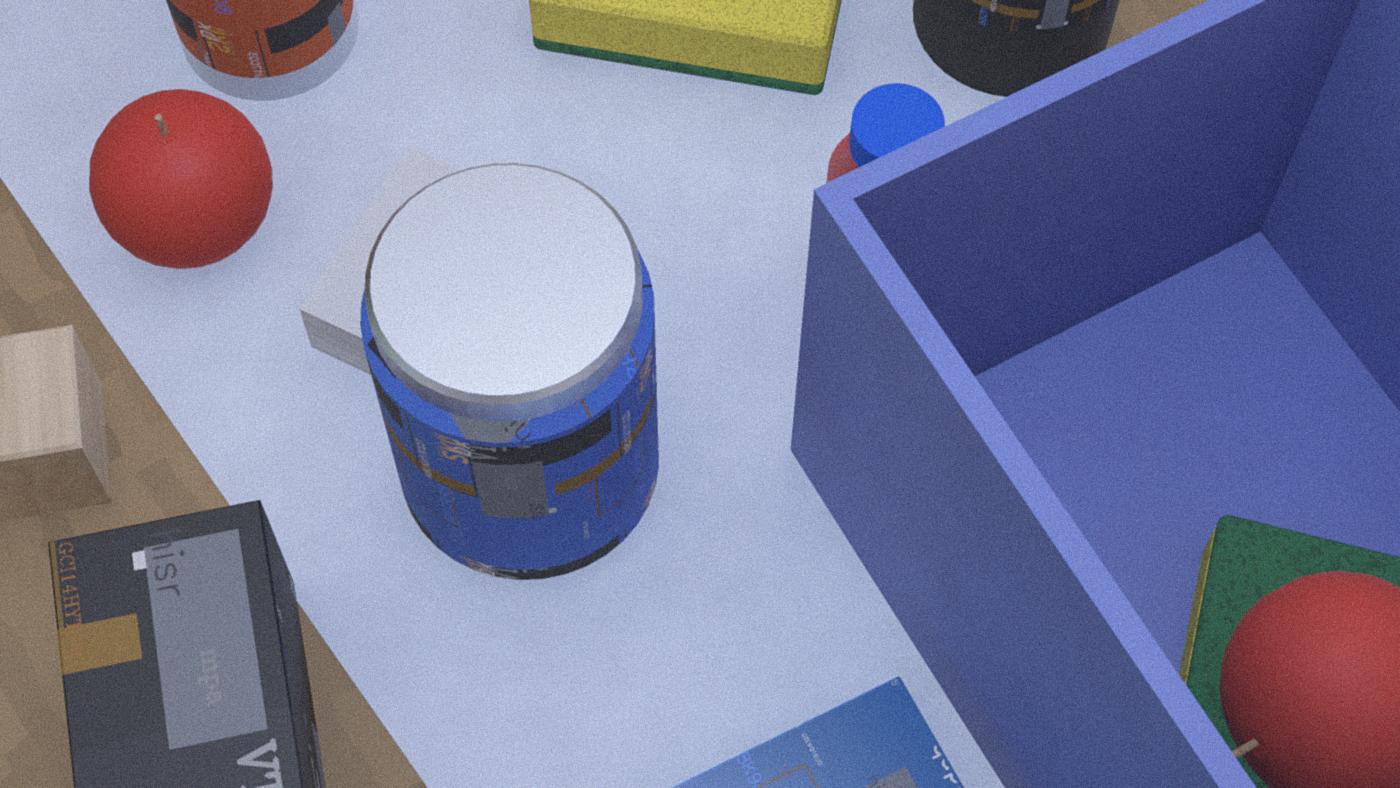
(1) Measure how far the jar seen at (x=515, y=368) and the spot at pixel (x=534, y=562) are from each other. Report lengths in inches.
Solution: Around 4.4 inches
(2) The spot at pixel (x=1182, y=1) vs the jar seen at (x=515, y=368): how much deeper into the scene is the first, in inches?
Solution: Around 8.8 inches
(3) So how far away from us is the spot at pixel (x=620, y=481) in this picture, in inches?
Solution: Around 28.8 inches
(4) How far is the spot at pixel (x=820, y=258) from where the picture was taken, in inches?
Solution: Around 26.3 inches
